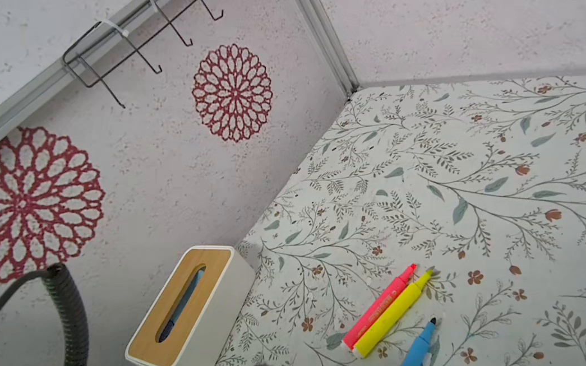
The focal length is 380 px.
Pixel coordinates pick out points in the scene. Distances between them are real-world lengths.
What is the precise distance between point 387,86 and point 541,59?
293mm

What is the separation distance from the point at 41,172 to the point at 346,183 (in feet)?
1.49

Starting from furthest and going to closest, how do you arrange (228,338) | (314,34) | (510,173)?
1. (314,34)
2. (228,338)
3. (510,173)

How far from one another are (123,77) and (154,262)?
0.29m

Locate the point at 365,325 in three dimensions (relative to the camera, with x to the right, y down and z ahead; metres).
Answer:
(0.081, 0.148, 0.419)

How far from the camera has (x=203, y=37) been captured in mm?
661

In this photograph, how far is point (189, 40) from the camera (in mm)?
646

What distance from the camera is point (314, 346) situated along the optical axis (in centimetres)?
45.4

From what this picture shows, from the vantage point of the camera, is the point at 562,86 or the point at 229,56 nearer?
the point at 562,86

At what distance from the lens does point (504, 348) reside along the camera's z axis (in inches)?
13.50

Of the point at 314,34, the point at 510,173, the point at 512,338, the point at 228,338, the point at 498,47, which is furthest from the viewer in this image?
the point at 314,34

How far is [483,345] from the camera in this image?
353 millimetres

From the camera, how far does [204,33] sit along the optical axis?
2.171ft

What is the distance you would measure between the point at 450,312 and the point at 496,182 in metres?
0.17

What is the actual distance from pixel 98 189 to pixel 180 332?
9.81 inches

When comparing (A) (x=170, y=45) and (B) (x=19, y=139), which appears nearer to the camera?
(B) (x=19, y=139)

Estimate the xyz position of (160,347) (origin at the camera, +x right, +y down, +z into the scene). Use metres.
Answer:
(-0.177, 0.204, 0.511)

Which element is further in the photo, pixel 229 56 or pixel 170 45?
pixel 229 56

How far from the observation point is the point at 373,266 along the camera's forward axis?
48.4 cm

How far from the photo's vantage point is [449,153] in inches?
21.28

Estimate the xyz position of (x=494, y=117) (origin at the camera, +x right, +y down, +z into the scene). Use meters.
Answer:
(0.294, -0.090, 0.538)

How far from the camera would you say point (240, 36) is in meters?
0.70

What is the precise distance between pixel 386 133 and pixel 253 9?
335 mm
